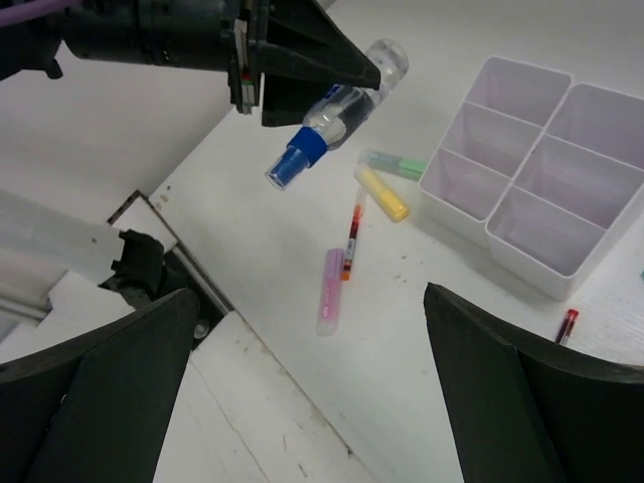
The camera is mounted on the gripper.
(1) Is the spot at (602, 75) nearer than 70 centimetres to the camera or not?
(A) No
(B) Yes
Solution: B
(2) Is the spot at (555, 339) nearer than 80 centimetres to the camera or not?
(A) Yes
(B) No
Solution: A
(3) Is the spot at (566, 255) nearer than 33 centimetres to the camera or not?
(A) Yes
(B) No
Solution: B
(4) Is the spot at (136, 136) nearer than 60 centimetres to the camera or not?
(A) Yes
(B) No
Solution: B
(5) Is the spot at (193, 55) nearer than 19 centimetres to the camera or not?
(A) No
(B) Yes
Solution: A
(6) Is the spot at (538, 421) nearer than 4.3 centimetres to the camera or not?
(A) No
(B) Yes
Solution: A
